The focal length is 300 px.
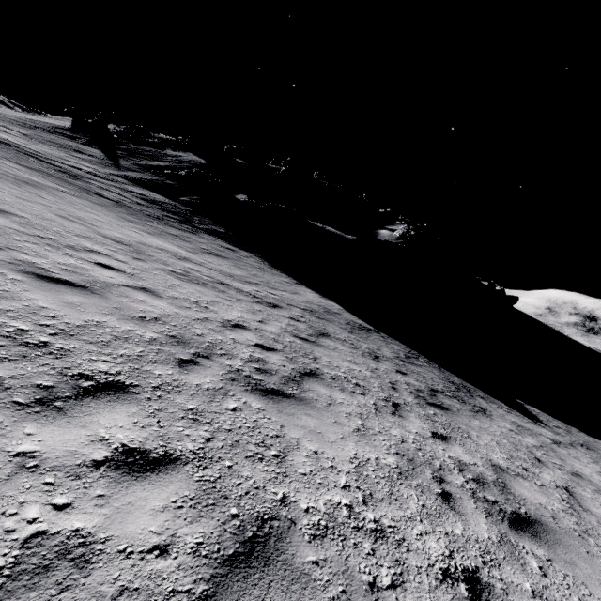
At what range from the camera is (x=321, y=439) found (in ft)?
13.5

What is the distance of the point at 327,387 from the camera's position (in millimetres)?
6066

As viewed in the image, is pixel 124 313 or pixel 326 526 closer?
pixel 326 526

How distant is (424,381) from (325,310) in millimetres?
5697

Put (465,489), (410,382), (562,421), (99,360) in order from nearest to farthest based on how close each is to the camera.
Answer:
(99,360), (465,489), (410,382), (562,421)

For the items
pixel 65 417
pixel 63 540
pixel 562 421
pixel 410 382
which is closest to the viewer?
pixel 63 540

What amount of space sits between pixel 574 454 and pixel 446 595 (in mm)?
11697

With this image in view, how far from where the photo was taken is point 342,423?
16.0 feet

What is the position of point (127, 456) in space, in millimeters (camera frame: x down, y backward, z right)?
(1303, -2504, -1444)

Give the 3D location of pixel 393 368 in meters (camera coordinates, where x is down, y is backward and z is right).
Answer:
(2.38, -10.49, 3.26)

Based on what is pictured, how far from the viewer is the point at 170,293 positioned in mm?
7230

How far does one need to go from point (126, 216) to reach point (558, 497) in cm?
1787

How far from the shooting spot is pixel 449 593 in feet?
8.70

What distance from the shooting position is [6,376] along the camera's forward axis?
272cm

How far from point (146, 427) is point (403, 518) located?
115 inches

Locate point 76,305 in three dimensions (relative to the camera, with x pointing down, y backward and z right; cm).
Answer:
(8, -457, -341)

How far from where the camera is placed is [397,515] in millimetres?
3348

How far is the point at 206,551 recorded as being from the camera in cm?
207

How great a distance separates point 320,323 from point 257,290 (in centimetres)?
298

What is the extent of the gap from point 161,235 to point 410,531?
14537mm

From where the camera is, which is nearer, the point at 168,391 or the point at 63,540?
the point at 63,540

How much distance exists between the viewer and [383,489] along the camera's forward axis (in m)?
3.68

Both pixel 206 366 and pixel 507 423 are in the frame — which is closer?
pixel 206 366
